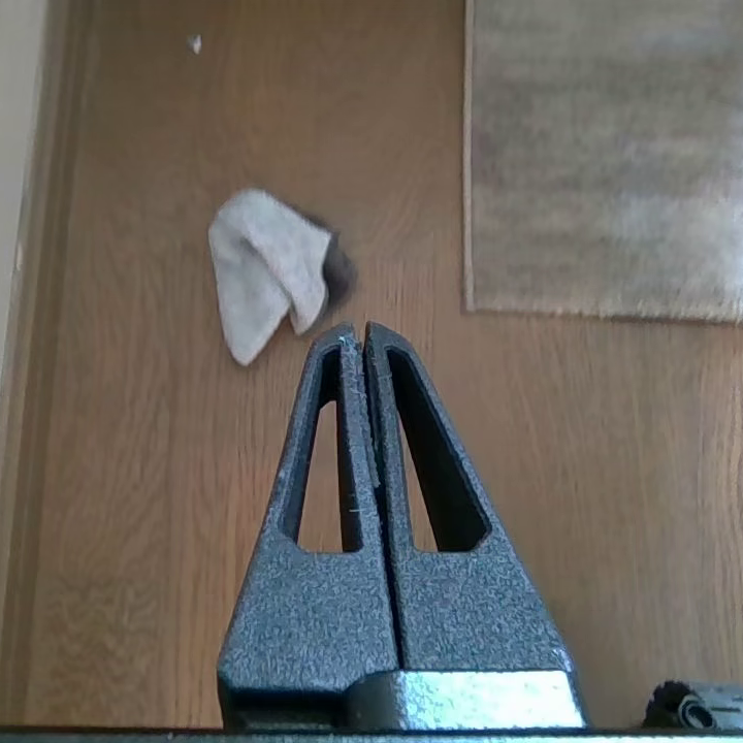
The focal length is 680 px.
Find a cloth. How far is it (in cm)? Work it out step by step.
Location: (266, 244)
Endpoints: (216, 282), (323, 265)
Span in the image = √((323 - 216)² + (282 - 265)²) = 108 px
True span ≈ 10.2 cm
Distance from the camera = focal length × true span / span in the image = 680 × 10.2 / 108 = 64.2 cm
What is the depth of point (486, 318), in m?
0.66
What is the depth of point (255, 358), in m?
0.66
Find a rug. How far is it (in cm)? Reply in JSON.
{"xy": [716, 137], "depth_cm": 67.6}
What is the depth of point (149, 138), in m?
0.69
